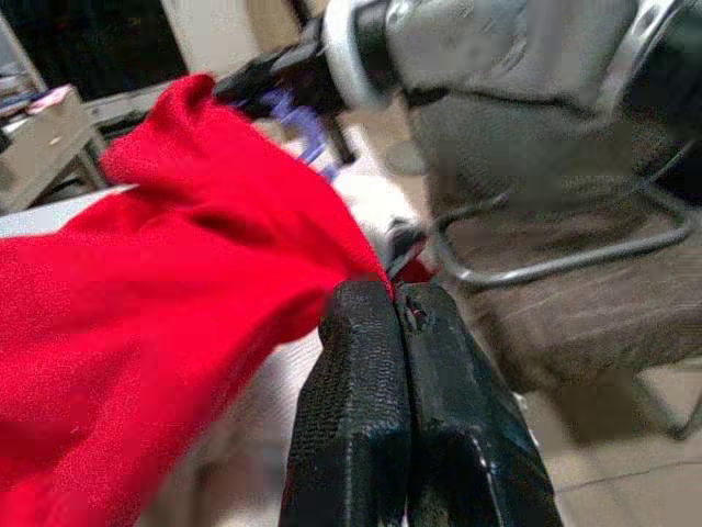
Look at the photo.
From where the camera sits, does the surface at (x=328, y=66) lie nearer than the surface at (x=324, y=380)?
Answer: No.
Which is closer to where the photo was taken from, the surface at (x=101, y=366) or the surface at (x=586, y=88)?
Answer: The surface at (x=101, y=366).
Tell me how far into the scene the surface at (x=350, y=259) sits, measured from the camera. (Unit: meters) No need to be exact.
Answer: 0.13 meters.
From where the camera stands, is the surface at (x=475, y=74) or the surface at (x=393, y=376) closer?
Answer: The surface at (x=393, y=376).
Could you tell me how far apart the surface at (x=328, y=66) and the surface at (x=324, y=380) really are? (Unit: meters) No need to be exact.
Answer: 0.21 meters.
